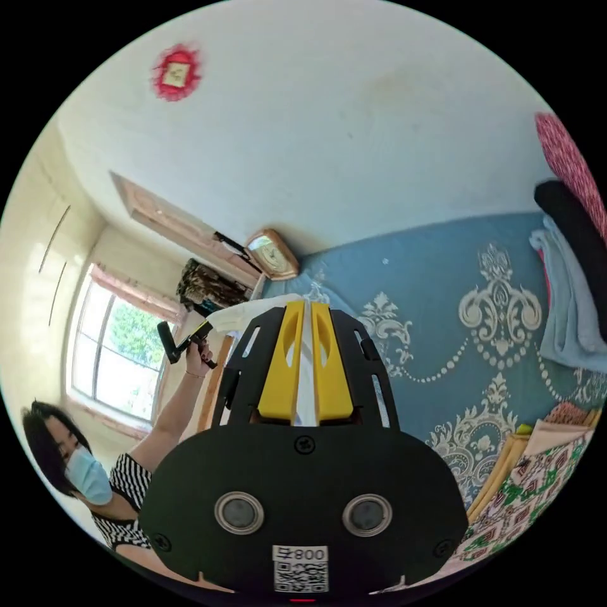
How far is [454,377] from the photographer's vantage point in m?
0.313

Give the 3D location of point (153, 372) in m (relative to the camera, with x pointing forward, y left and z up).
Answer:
(2.563, 2.938, -1.188)

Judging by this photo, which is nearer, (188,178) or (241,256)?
(188,178)

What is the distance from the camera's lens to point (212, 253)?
1972 millimetres

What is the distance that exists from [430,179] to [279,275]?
1.011 meters

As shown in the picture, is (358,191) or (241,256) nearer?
(358,191)

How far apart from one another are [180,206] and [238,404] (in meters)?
1.458

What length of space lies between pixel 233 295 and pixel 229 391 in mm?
2488

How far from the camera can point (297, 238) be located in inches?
36.73

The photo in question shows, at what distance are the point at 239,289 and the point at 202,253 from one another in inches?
28.64

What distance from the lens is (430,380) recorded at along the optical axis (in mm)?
356

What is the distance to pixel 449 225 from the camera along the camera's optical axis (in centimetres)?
43.4

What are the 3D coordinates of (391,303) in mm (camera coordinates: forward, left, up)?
(527, -270, 21)

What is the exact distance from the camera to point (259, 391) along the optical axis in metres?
0.065

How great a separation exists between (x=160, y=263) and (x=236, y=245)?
91.60 inches

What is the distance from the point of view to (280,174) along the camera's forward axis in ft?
1.827

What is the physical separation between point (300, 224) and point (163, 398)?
12.827 ft

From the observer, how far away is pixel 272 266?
3.857 feet

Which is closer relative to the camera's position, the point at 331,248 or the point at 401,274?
the point at 401,274

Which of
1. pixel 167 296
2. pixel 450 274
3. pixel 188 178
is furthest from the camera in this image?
pixel 167 296

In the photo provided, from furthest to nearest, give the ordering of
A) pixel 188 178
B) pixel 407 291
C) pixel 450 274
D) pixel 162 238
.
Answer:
pixel 162 238 → pixel 188 178 → pixel 407 291 → pixel 450 274

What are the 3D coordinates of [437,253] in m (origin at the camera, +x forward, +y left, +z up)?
(0.449, -0.411, 0.176)

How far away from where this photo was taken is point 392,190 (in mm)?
458
